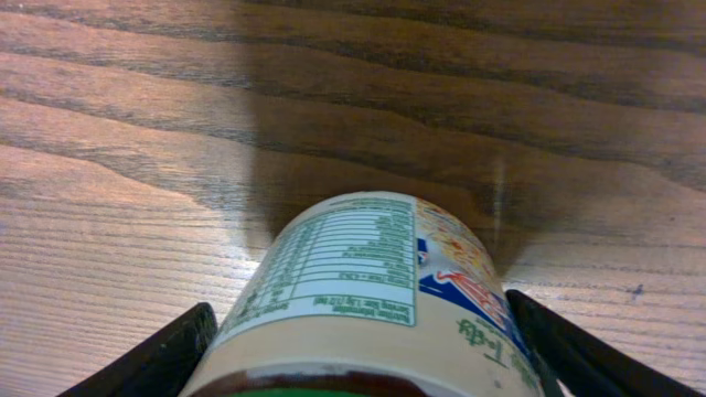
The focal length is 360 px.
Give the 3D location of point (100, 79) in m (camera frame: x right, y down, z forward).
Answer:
(-0.065, -0.031, 0.093)

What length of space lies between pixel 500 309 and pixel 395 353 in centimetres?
3.1

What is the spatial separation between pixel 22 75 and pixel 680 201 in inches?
6.76

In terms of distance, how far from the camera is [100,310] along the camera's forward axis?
0.429ft

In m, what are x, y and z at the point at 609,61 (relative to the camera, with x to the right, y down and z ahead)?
(0.056, -0.029, 0.076)

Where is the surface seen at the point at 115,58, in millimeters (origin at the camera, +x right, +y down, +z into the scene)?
(-60, -35, 90)

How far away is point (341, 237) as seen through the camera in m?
0.077

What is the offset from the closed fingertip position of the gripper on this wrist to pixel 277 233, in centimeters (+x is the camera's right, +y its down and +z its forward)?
(-2.1, -2.4, 1.1)

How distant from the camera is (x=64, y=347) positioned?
0.143 meters

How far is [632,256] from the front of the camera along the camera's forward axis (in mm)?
93

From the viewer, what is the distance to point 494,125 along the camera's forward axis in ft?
0.279

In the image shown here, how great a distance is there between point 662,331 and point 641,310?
1.0 cm

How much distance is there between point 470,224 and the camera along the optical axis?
0.097 metres

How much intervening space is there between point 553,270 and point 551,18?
6.4 cm

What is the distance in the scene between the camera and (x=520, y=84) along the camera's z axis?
3.17 inches

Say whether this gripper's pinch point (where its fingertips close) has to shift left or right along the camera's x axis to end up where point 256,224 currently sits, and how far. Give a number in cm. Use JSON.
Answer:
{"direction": "left", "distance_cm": 2.7}

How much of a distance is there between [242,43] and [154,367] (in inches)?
2.82

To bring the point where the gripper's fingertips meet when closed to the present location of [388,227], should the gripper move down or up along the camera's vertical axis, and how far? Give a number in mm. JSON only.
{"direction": "up", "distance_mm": 28}

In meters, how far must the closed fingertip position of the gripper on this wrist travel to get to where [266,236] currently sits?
0.036

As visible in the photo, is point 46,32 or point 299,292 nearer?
point 299,292

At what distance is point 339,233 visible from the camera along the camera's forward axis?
0.079 m

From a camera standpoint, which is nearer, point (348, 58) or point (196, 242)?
point (348, 58)

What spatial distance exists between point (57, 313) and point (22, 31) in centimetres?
10.1

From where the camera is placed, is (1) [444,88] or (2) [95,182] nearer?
(1) [444,88]

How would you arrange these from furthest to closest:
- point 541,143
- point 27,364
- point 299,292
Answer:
point 27,364 → point 541,143 → point 299,292

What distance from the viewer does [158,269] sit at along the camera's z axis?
11.9 cm

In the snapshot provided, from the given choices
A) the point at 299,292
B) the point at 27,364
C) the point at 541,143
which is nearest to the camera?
the point at 299,292
